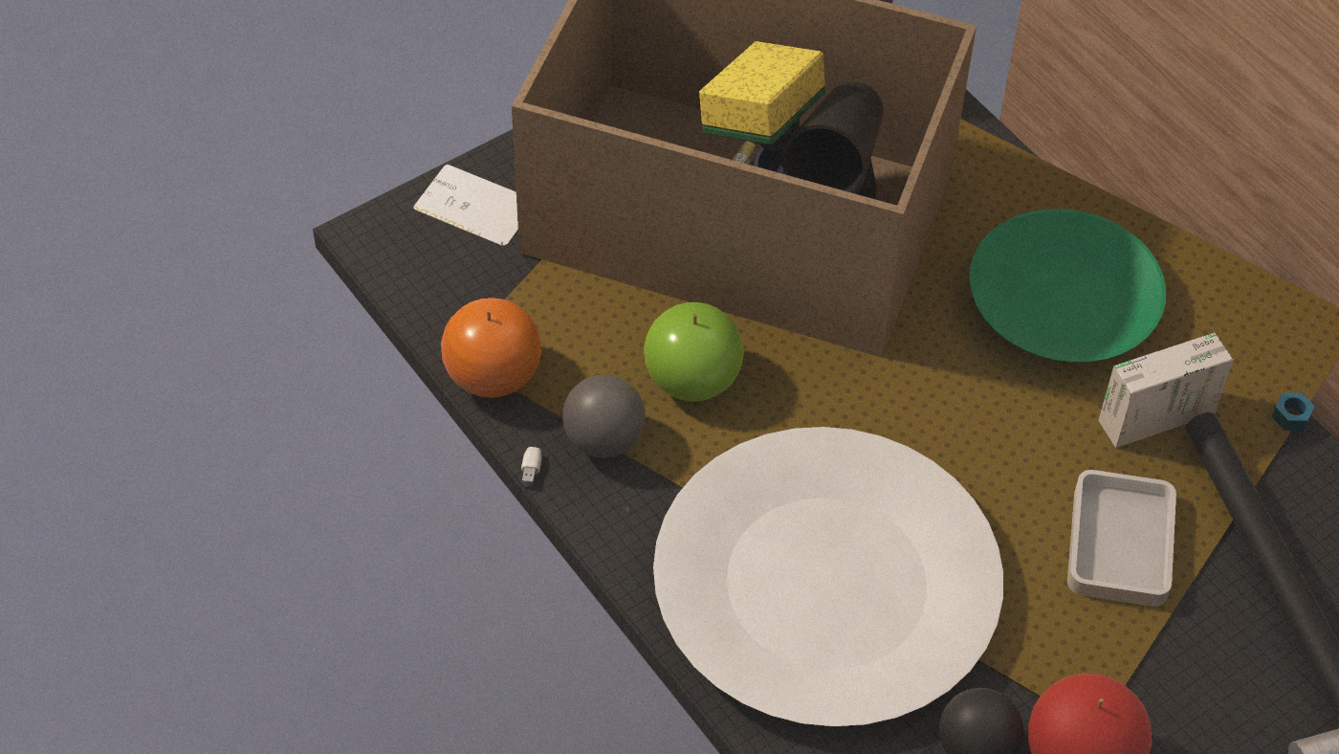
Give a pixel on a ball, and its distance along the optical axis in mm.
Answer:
(603, 415), 1707 mm

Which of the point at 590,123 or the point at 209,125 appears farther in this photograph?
the point at 209,125

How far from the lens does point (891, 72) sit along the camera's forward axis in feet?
6.065

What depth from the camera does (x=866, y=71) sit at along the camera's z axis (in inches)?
73.14

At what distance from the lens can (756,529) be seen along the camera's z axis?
1.712 metres

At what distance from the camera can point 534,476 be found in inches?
68.34

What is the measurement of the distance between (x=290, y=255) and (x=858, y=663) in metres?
1.375

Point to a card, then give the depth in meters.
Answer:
[471, 205], 1.899 meters

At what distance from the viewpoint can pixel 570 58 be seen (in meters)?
1.826

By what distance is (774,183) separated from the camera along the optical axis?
1.697 meters

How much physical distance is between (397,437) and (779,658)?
1113 mm

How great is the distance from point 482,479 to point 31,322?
583 mm

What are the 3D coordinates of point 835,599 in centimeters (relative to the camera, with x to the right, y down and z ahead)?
(11.8, 15.9, 167.8)

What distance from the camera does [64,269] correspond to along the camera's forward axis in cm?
282.2

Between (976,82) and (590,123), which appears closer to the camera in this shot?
(590,123)

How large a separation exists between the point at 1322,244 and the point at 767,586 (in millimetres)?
718

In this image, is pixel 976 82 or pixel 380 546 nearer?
pixel 380 546

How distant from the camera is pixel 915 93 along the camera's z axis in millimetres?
1858

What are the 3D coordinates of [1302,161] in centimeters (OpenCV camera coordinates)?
(55.8, -19.0, 207.6)
